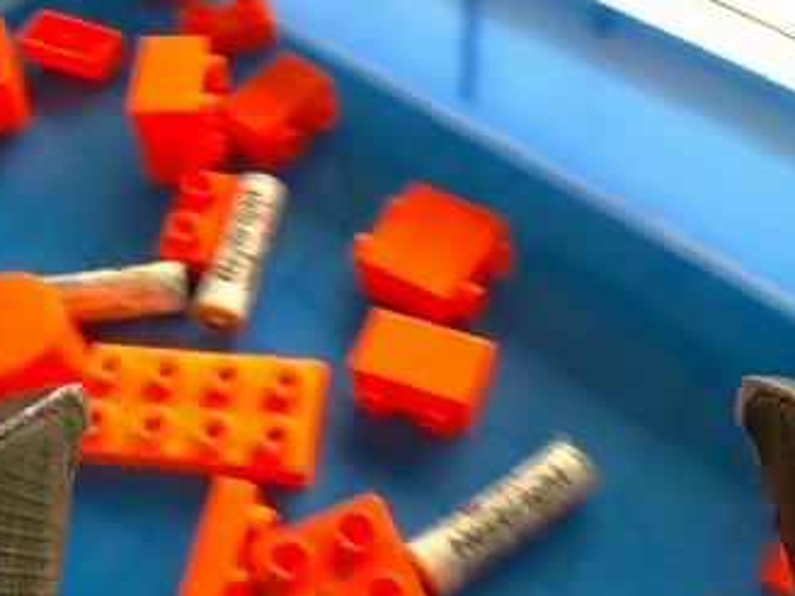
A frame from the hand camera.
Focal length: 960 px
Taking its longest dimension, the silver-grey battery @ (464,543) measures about 4.4 centimeters.
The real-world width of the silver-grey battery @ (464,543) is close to 1.3 centimeters.
